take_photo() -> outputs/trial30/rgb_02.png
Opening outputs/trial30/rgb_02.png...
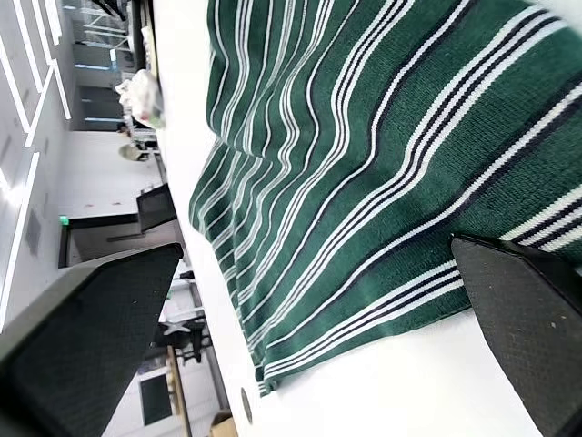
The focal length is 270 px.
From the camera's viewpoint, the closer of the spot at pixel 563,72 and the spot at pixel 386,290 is the spot at pixel 563,72.
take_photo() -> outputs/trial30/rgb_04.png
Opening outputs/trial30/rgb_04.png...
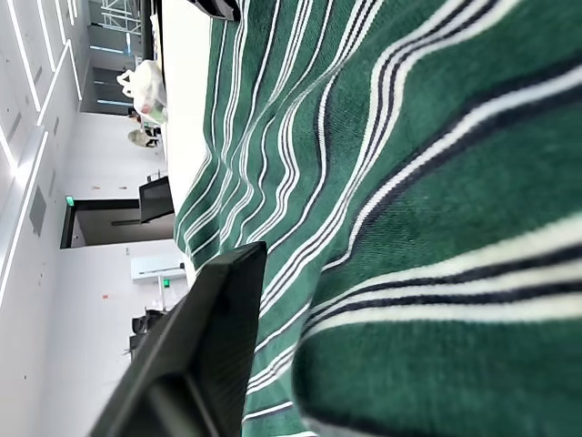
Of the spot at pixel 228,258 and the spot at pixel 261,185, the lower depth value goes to the spot at pixel 228,258.
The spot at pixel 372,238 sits 8.1 centimeters from the camera.
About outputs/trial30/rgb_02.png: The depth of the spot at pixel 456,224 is 10.0 centimeters.
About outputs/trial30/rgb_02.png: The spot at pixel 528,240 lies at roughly 8.4 centimeters from the camera.
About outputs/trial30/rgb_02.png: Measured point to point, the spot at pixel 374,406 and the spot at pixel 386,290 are 8.4 centimeters apart.
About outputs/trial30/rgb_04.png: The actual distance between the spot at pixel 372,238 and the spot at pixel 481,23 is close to 6.1 centimeters.
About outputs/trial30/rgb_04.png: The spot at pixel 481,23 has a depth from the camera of 6.9 centimeters.
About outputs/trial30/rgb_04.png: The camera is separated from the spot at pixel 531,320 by 6.4 centimeters.
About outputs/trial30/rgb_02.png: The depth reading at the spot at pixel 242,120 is 24.5 centimeters.
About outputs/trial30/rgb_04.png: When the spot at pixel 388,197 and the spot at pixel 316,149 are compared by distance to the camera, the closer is the spot at pixel 388,197.
